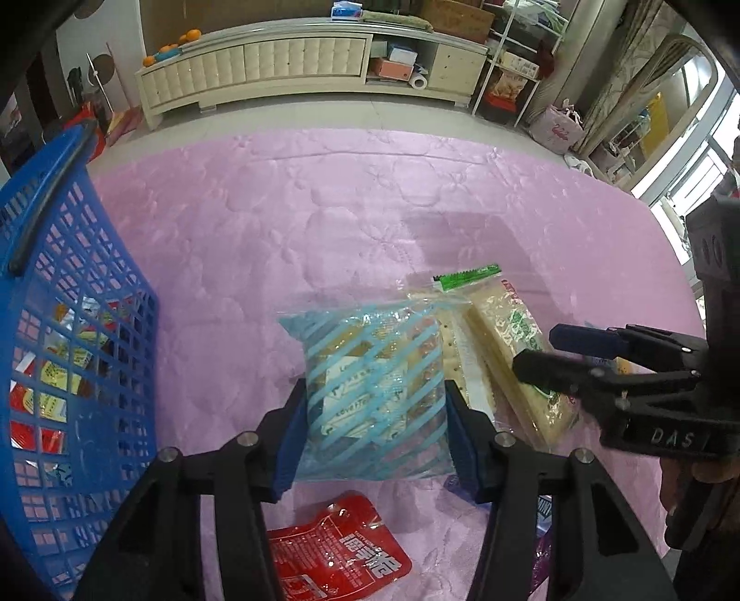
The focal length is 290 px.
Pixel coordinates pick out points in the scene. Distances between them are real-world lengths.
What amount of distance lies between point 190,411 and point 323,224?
0.146 metres

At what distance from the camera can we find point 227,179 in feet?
0.641

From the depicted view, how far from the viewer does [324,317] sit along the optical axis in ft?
0.350

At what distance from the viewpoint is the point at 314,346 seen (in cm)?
10.2

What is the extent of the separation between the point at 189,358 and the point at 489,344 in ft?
0.552

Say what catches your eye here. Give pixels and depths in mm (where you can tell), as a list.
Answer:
- red sachet (338, 559)
- blue basket (70, 323)
- pink-quilted table (277, 207): 188 mm
- long cream cabinet (277, 59)
- blue-striped bag (374, 392): 95 mm

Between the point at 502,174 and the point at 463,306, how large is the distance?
0.631 ft

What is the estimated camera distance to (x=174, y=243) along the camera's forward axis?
0.163 meters

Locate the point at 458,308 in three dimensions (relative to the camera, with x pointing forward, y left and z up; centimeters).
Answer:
(15.3, -4.6, 0.1)

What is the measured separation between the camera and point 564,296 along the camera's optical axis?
0.198 metres

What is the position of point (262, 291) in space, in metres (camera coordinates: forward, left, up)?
(0.159, 0.067, 0.011)

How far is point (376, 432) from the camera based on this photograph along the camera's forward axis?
9.0 centimetres

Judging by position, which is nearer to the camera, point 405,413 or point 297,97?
point 405,413

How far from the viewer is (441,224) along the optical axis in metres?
0.204

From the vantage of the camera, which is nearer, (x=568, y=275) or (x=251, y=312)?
(x=251, y=312)

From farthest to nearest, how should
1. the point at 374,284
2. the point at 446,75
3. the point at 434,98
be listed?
the point at 434,98 > the point at 446,75 > the point at 374,284

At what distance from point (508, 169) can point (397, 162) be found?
0.133 meters

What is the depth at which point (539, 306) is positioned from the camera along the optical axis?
0.188 meters
